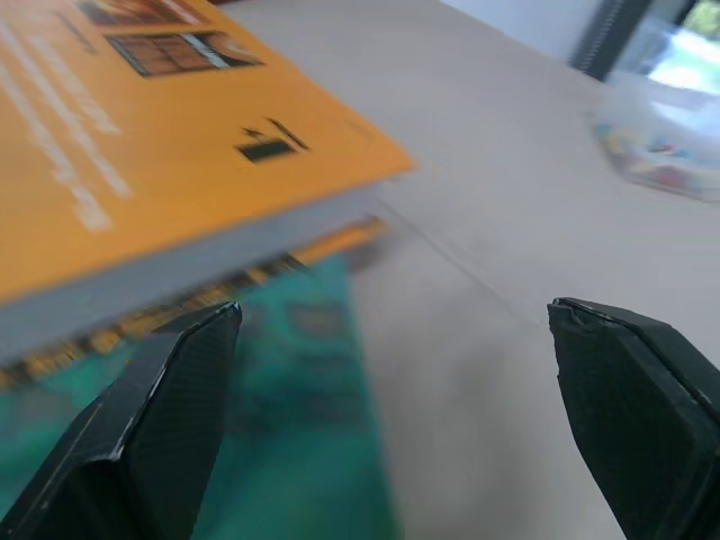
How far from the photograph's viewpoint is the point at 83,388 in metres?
0.106

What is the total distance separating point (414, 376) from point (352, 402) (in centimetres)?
3.8

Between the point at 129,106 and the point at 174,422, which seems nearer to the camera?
the point at 174,422

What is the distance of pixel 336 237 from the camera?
162 mm

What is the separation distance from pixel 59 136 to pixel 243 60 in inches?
3.57

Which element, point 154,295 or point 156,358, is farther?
point 154,295

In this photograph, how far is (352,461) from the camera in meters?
0.104

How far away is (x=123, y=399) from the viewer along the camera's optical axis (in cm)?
6.3

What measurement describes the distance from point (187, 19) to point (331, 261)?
0.477ft

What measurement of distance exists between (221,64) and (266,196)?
90 millimetres

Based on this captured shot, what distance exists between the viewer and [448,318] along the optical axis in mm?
178

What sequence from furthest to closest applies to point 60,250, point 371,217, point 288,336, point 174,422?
point 371,217
point 288,336
point 60,250
point 174,422

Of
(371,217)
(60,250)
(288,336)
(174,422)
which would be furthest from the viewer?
(371,217)

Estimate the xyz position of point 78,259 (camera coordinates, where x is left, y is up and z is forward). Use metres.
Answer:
(0.062, 0.002, 0.100)

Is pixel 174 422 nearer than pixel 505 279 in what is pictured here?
Yes

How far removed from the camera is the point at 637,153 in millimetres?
308

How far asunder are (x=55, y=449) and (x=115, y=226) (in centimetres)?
6.3

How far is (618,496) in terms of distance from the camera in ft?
0.236

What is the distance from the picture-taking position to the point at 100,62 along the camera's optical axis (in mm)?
162

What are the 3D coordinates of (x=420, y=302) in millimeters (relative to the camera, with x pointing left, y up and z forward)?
(-27, -13, 182)

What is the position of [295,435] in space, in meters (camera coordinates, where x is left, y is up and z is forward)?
(0.014, -0.039, 0.105)

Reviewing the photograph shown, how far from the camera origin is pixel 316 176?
0.142 m

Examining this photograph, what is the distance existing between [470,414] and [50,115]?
0.519 ft
